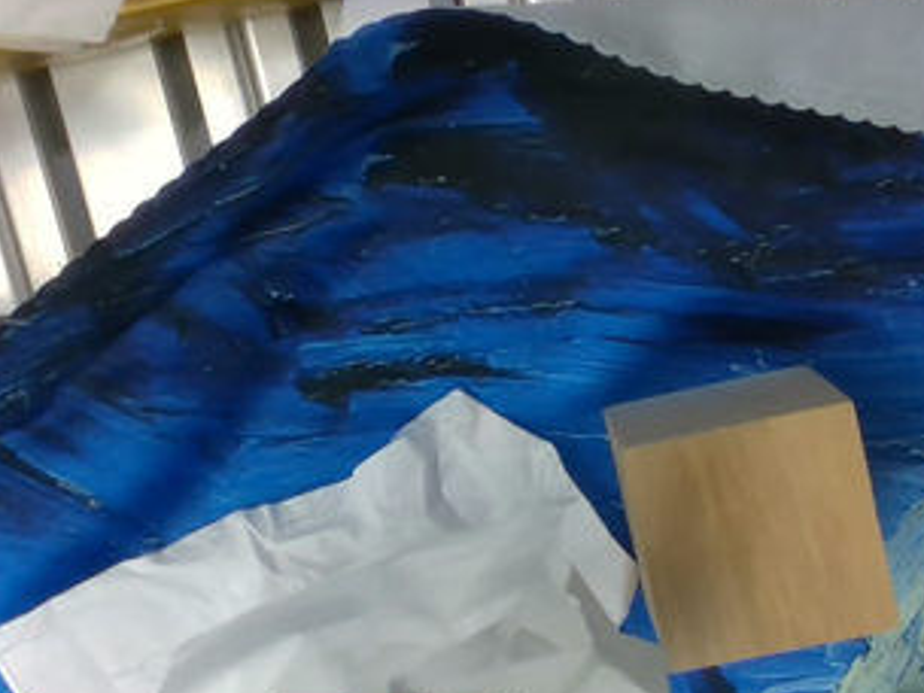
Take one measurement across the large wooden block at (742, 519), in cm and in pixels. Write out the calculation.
Real span ≈ 5.9 cm
Edges: (636, 543), (870, 492)
Span in pixels = √((870 − 636)² + (543 − 492)²) = 239 px
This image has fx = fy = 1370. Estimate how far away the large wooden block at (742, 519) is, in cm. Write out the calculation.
Distance = focal length × real span / span in pixels = 1370 × 5.9 / 239 = 33.8 cm
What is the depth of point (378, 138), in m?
0.38
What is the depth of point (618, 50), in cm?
35.9
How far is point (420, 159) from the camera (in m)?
0.39
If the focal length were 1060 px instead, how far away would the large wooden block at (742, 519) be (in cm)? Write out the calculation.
Distance = focal length × real span / span in pixels = 1060 × 5.9 / 239 = 26.2 cm
